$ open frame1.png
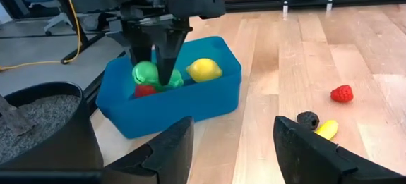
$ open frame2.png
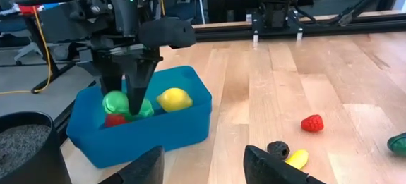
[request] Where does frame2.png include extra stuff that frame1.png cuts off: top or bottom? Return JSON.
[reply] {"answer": "top"}
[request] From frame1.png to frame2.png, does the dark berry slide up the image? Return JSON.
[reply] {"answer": "no"}
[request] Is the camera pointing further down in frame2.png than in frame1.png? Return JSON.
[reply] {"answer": "no"}
